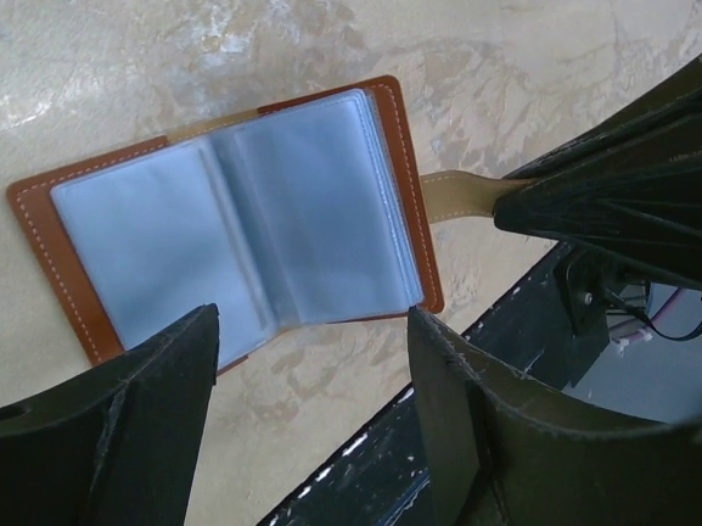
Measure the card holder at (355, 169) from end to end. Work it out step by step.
Real size ≈ 13.9 cm
Opposite edges: (51, 283), (419, 191)
Size in the image = √((419 − 51)² + (283 − 191)²) = 379 px
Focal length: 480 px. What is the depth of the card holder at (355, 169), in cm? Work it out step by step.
Distance = focal length × real size / size in the image = 480 × 13.9 / 379 = 17.6 cm
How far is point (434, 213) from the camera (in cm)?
19.1
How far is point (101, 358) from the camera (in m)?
0.176
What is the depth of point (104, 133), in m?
0.174
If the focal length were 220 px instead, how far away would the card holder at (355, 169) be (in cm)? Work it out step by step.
Distance = focal length × real size / size in the image = 220 × 13.9 / 379 = 8.1 cm
